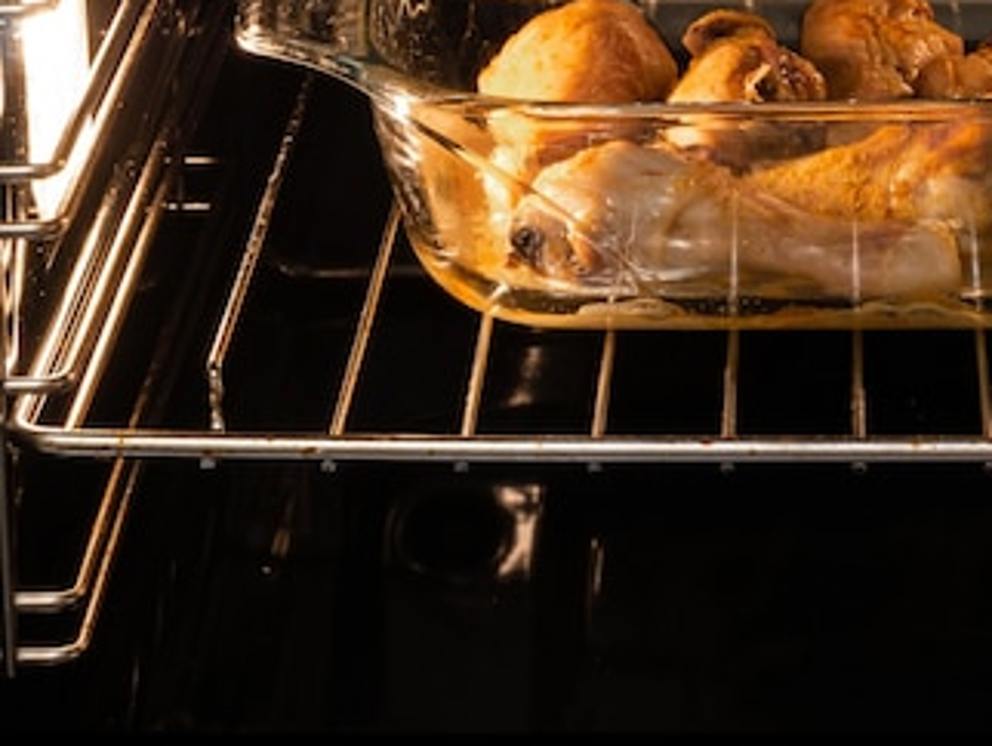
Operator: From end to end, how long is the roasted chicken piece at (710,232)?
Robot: Somewhere around 11.3 cm.
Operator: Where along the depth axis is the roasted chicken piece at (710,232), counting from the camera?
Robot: The camera is 116.1 cm from the roasted chicken piece at (710,232).
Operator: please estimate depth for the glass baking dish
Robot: The depth is 116.8 cm.
